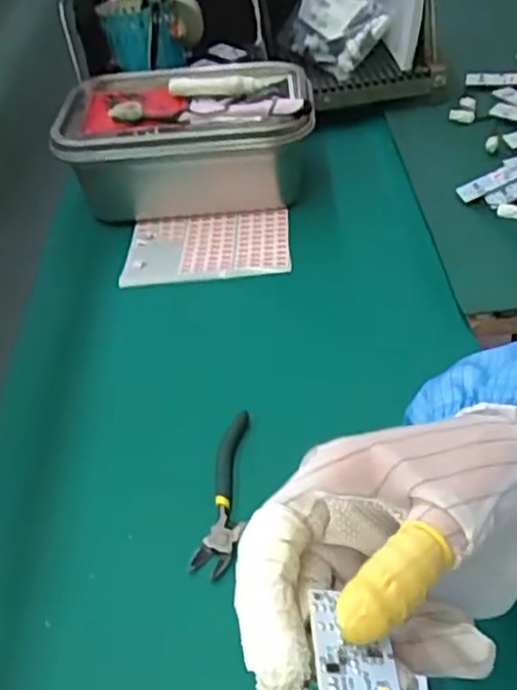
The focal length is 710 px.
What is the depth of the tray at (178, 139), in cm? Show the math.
Endpoints: (50, 148), (315, 123)
Real span ≈ 26.6 cm
Apparent span = sqrt((315 - 50)^2 + (148 - 123)^2) = 266 px
Distance = focal length * real span / apparent span = 710 * 26.6 / 266 = 71.0 cm
